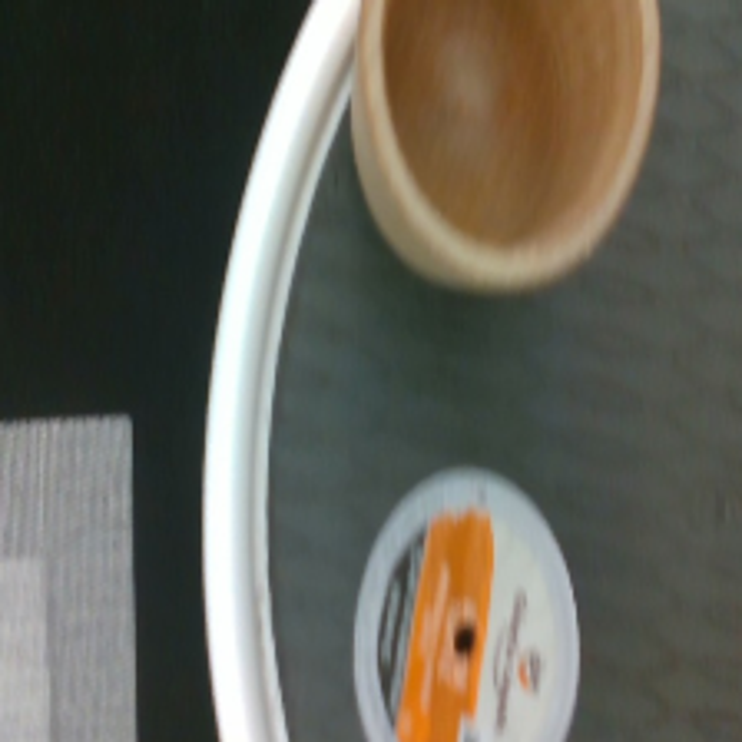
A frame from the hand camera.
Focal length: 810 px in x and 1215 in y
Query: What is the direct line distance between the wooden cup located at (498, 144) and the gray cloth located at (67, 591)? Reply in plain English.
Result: The wooden cup located at (498, 144) and the gray cloth located at (67, 591) are 28cm apart.
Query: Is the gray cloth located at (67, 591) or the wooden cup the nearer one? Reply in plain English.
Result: Between the wooden cup and the gray cloth located at (67, 591), the nearer to the camera turns out to be the wooden cup.
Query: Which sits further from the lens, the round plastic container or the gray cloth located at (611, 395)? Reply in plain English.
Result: Of the gray cloth located at (611, 395) and the round plastic container, the one farther from the camera is the gray cloth.
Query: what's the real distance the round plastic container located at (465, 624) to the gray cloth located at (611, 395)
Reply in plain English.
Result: The segment joining the round plastic container located at (465, 624) and the gray cloth located at (611, 395) has a length of 7cm.
